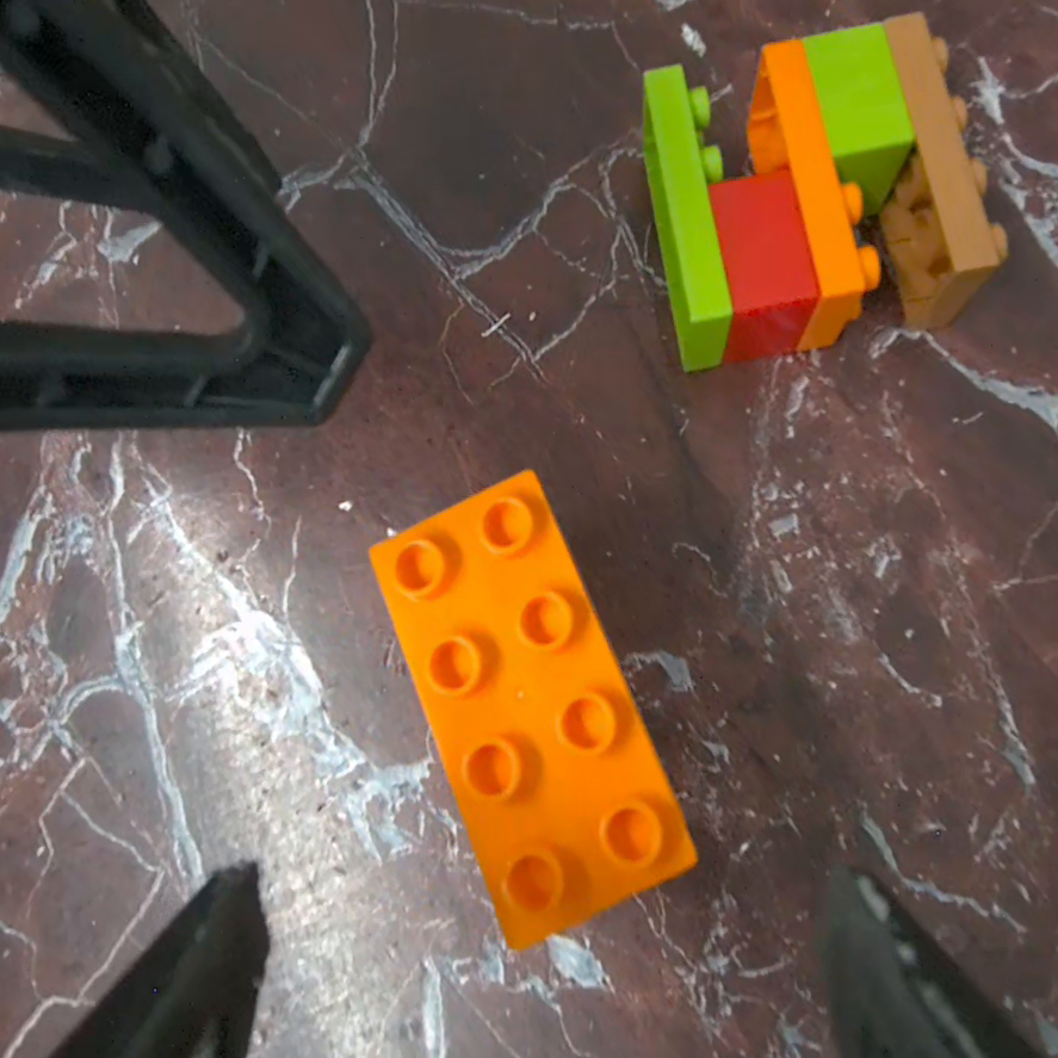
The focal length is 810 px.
The orange oblong brick seen at 533,718: how wide?
(1) 32.8 cm (2) 15.1 cm (3) 3.2 cm (4) 6.9 cm
Answer: 3
So how far away from us is the orange oblong brick seen at 533,718 in this picture?
(1) 12.8 cm (2) 7.4 cm
Answer: 1
